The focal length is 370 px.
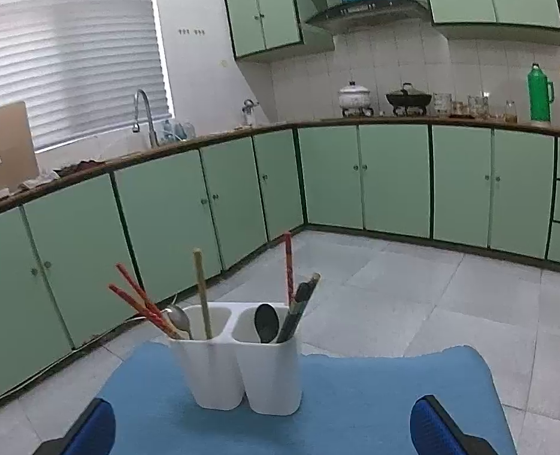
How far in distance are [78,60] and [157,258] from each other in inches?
51.63

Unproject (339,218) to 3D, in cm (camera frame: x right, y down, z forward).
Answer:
(41.1, -6.6, 254.7)

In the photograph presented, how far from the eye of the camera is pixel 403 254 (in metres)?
2.103

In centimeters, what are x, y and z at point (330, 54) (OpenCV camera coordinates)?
(41.3, -141.3, 272.0)

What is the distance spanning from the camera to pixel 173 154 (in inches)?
68.29

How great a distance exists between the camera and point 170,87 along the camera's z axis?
2327 mm

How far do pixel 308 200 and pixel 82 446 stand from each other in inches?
102.48

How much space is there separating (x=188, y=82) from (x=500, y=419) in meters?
2.610

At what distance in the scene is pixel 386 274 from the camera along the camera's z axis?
188.7cm

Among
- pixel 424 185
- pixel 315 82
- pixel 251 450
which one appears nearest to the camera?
pixel 251 450

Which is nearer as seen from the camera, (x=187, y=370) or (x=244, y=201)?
(x=187, y=370)

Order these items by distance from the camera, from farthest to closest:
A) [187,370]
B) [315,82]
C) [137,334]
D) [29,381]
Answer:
[315,82] → [137,334] → [29,381] → [187,370]

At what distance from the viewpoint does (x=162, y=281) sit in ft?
5.737

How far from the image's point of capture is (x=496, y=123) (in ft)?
5.510

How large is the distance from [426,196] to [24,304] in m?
2.155

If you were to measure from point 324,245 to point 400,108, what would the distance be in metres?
1.064

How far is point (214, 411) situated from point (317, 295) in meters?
1.356

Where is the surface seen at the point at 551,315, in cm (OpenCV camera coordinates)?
(123.7, 32.8, 129.8)

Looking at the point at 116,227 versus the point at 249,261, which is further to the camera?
the point at 249,261

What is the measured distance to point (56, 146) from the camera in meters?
1.748

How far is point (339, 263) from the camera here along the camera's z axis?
2.076 metres

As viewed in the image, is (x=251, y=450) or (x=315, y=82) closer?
(x=251, y=450)

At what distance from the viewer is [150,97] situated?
2.215 meters
